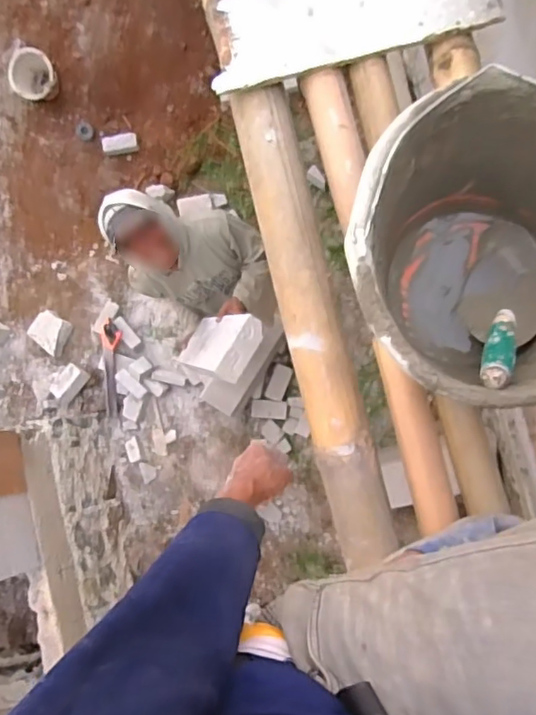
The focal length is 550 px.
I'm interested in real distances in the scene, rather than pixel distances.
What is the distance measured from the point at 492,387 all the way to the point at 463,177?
0.870ft

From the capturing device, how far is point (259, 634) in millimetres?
476

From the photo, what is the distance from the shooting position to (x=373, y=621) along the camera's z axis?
382 mm

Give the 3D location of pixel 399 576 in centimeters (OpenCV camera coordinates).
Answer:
(9.9, 16.4, 39.3)

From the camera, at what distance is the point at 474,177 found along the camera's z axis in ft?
2.01

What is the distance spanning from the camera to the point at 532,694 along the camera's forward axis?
0.27 metres

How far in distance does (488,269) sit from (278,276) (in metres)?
0.26

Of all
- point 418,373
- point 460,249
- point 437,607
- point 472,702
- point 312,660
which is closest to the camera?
point 472,702

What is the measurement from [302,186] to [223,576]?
49.6cm

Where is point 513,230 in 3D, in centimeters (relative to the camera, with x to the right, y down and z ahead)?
(29.5, -15.0, 65.8)

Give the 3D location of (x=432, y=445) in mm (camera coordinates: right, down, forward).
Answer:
(203, 109, 661)

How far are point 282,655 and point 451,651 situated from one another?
0.17 m

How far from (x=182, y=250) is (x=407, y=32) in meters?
1.24

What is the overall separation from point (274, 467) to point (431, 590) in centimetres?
35.3

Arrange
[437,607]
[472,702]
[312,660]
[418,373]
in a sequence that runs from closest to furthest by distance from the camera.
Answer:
[472,702] → [437,607] → [312,660] → [418,373]

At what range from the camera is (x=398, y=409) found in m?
0.67

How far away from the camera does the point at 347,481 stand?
2.148ft

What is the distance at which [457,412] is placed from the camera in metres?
0.65

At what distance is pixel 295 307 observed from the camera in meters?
0.70

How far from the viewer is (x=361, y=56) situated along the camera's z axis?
72.5cm

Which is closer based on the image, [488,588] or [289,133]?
[488,588]

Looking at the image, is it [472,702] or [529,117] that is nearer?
[472,702]
